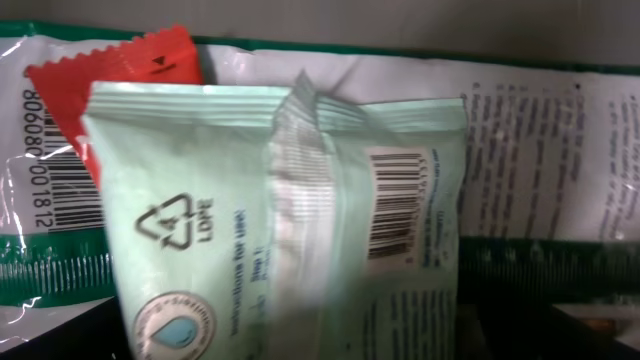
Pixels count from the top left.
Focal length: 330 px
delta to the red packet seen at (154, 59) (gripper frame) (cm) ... 4.2 left, 6.4 up, 1.7 forward
